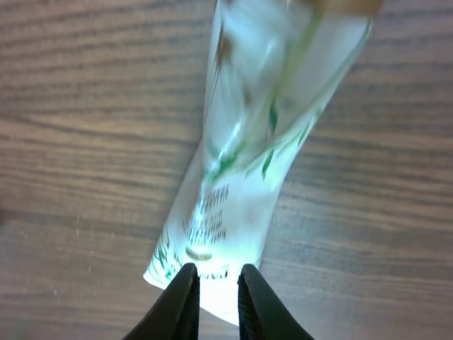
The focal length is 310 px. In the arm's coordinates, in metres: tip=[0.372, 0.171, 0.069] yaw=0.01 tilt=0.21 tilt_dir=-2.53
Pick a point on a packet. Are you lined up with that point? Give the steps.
Packet: pixel (288, 42)
Where the gripper would land: (238, 183)
Gap right in the image ≈ 0.016 m
Gap up in the image ≈ 0.060 m
Image right, in the arm's axes = (cos(yaw), sin(yaw)) = (cos(0.01), sin(0.01)) = (1.000, 0.010)
Image up, in the arm's axes = (-sin(yaw), cos(yaw)) = (-0.010, 1.000)
Move = gap right × image right + gap up × image up = 0.016 × (1.000, 0.010) + 0.060 × (-0.010, 1.000) = (0.015, 0.060) m
Goal = tip + move = (0.372, 0.171) + (0.015, 0.060) = (0.387, 0.231) m
Length of the move = √(0.015² + 0.060²) = 0.062 m
Lined up (within 0.02 m)? 0.062 ≥ 0.02, so no
